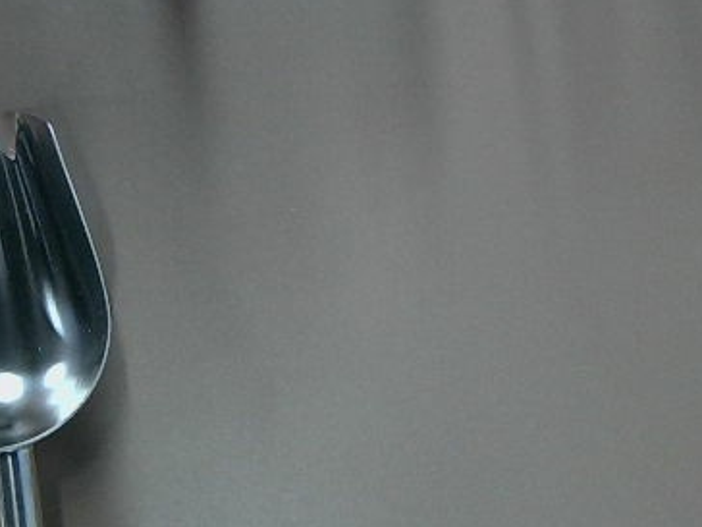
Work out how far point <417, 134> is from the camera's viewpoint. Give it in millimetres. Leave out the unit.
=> 420
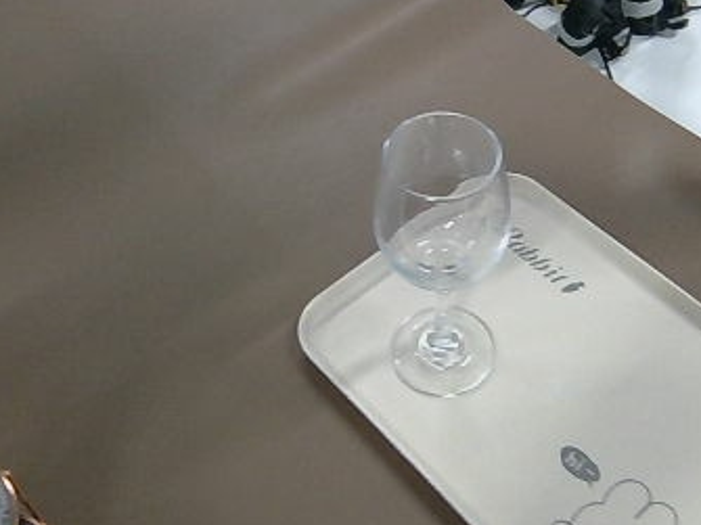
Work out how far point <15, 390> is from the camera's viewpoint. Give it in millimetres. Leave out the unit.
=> 669
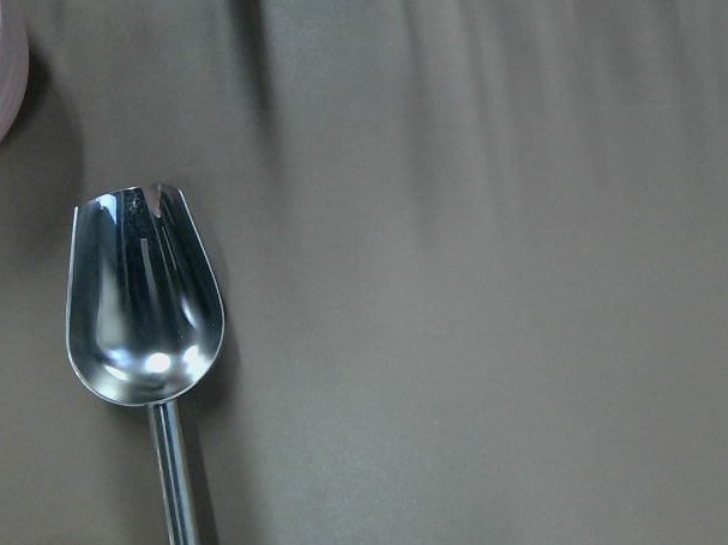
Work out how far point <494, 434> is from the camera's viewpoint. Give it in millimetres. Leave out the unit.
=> 408
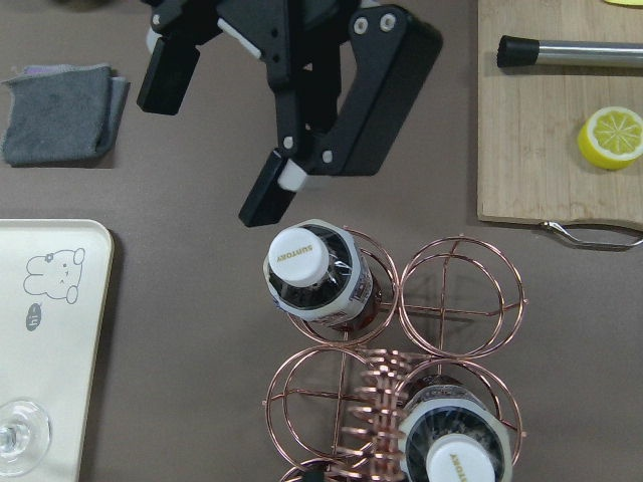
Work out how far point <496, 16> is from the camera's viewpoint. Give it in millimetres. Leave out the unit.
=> 526
